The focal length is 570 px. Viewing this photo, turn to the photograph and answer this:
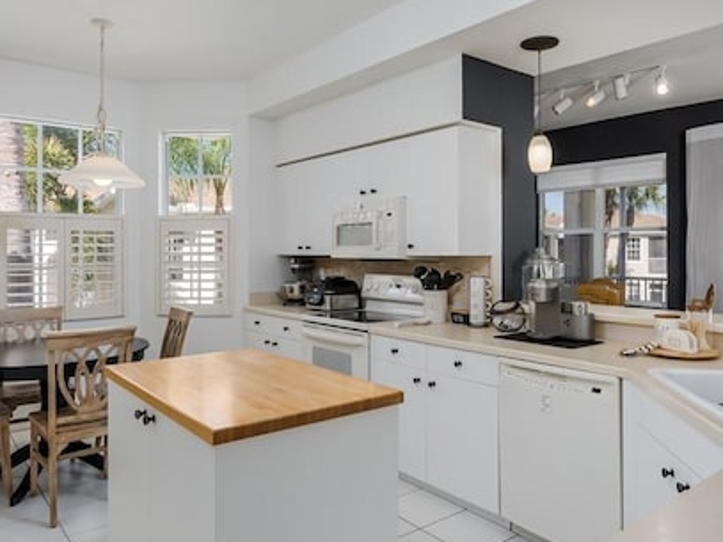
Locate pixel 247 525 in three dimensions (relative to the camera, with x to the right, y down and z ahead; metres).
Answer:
(-0.30, 0.68, 1.58)

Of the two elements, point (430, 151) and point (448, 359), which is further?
point (430, 151)

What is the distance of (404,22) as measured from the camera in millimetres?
3413

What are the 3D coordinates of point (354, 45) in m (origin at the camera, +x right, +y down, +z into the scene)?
(-0.04, -1.52, 3.84)

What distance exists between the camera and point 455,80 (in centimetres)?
344

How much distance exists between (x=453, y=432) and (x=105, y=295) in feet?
11.2

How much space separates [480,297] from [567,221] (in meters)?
3.82

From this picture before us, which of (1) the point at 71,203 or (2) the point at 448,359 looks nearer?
(2) the point at 448,359

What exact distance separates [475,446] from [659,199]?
4174 millimetres

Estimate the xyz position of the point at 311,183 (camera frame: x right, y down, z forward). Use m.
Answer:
(-0.40, -0.73, 4.82)

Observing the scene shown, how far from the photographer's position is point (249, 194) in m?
5.19

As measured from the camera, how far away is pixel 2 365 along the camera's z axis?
3205 millimetres

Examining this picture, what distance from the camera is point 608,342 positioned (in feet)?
9.60

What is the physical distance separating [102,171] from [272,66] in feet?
6.00

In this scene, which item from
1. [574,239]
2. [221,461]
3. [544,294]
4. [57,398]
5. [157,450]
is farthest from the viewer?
[574,239]

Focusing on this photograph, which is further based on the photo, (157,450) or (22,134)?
(22,134)

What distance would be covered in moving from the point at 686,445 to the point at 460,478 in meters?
1.52

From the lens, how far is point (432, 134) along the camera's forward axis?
142 inches

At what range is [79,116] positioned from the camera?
5047 millimetres

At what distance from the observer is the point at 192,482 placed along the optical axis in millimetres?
1664

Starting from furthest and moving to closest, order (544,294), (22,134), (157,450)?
(22,134) → (544,294) → (157,450)

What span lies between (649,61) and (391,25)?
6.32 feet

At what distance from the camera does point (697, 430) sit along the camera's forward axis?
5.34ft
